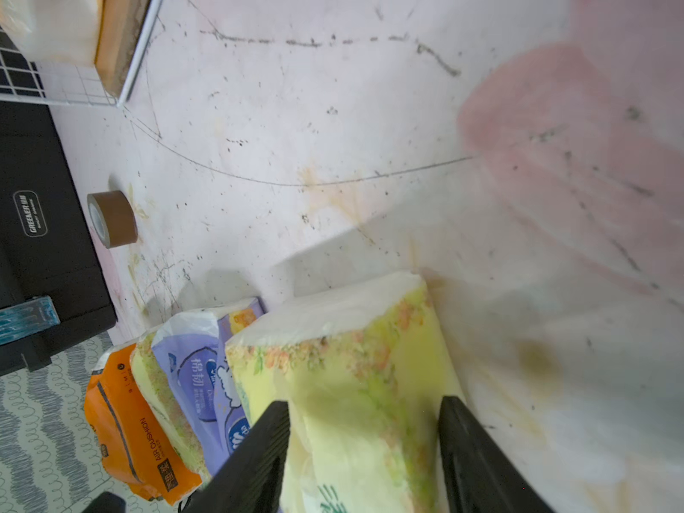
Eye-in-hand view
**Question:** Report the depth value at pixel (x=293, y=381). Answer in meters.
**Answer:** 0.102 meters

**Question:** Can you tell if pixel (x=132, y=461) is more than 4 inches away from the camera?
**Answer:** yes

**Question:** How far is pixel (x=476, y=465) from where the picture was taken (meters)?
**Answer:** 0.067 meters

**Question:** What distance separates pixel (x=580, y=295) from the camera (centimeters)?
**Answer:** 8.1 centimeters

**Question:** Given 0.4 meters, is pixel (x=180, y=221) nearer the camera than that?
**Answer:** yes

